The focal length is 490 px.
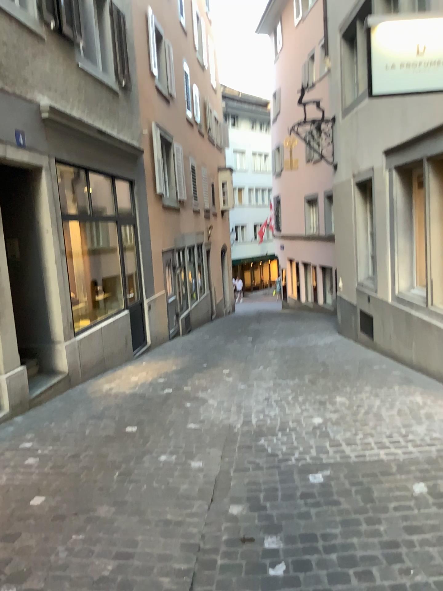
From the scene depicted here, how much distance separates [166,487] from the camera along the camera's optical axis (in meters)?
2.96

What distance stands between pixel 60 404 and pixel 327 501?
3.15m

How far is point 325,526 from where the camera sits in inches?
95.2

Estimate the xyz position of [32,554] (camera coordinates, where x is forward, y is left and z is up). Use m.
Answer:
(2.30, 0.88, -1.25)

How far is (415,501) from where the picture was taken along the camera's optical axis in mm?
2588

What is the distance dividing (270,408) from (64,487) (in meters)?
2.03

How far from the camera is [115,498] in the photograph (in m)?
2.84

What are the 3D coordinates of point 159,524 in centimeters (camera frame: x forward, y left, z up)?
(254, 32, -122)

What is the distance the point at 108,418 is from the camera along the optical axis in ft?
14.3

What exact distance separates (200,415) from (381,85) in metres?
3.16

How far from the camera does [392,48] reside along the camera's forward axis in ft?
12.3

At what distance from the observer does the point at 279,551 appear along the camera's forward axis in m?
2.25

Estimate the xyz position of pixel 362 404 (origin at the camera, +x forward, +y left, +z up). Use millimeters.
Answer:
(4367, -1267, -1027)

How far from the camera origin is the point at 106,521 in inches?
102

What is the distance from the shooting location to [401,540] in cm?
225
